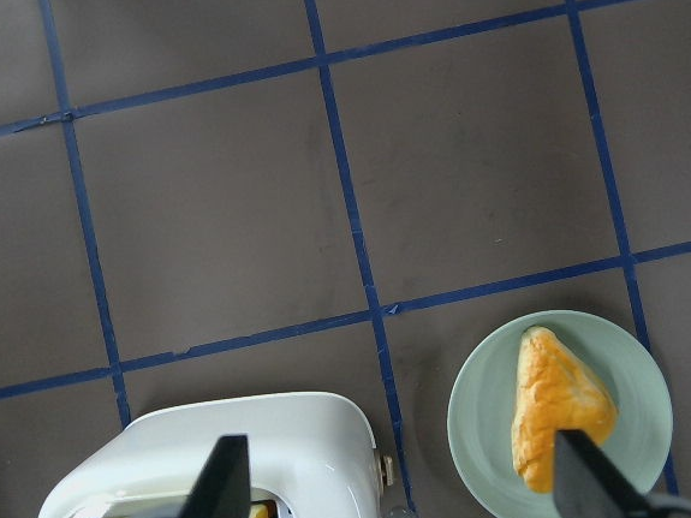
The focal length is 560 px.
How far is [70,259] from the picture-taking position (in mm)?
526

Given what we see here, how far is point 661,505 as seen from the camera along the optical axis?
4.27 inches

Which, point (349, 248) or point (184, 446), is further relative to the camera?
point (349, 248)

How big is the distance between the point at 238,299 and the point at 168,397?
4.38 inches

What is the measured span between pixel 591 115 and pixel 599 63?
0.050 meters

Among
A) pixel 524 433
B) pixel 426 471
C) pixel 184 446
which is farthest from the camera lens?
pixel 426 471

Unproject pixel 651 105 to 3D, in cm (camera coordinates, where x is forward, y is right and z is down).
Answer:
(50.7, 28.7, -14.4)

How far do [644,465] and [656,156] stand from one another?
0.283 meters

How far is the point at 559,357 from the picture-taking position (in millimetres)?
476

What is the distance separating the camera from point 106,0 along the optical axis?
0.520 metres

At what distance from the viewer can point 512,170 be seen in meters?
0.512

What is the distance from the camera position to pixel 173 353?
52.4cm

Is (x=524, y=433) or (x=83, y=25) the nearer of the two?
(x=524, y=433)

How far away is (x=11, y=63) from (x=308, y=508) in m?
0.479

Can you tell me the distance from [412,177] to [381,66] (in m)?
0.107

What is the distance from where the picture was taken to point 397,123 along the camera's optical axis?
514mm

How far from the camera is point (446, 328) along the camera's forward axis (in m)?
0.516

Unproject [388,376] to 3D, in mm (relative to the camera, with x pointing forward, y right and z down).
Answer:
(518, 40, 109)

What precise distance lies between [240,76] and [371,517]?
38.9 cm

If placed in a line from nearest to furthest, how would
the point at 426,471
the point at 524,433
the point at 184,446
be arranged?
the point at 184,446 < the point at 524,433 < the point at 426,471

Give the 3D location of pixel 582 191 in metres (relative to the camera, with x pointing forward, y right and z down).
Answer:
(0.510, 0.221, -0.063)

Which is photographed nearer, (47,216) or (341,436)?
(341,436)

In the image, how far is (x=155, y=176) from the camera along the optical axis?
0.522 m
